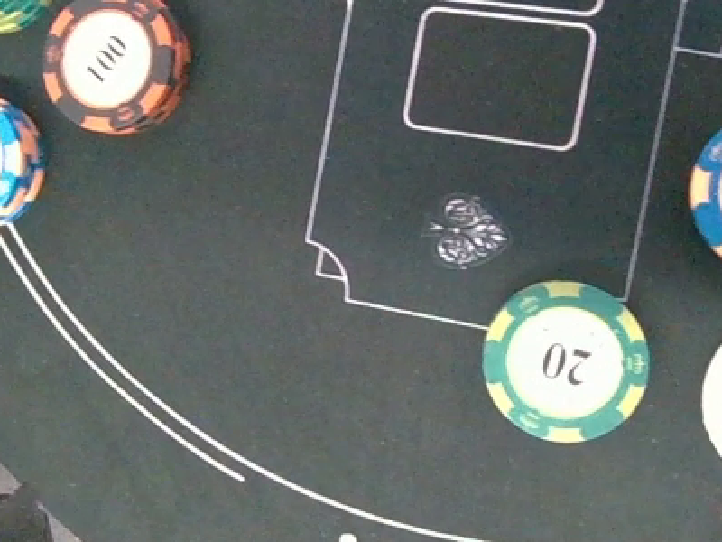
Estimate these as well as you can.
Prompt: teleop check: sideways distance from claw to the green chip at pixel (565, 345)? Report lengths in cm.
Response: right by 4.8 cm

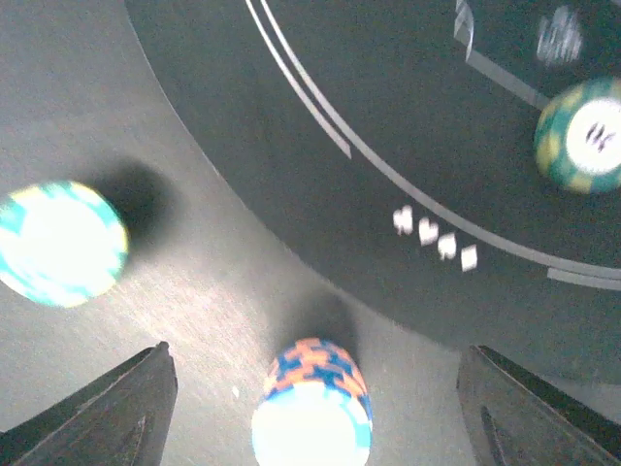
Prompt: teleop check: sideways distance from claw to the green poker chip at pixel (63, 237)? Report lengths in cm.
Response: left by 8.6 cm

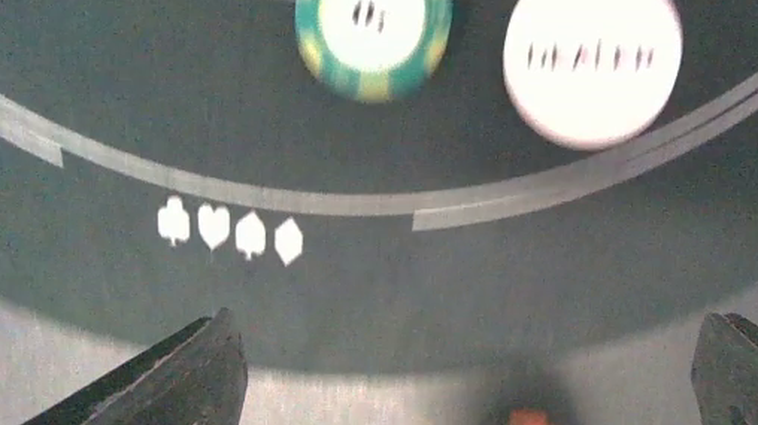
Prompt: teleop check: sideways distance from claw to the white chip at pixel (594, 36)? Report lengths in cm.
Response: right by 3.4 cm

